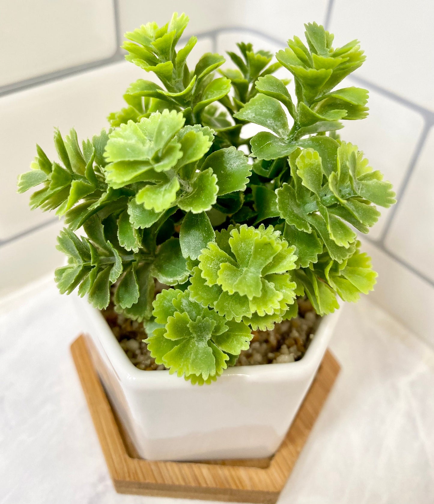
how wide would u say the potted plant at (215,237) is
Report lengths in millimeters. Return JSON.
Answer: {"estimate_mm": 128}
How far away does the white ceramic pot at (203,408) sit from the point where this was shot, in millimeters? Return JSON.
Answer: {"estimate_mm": 219}
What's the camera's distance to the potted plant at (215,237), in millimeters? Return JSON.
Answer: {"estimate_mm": 192}
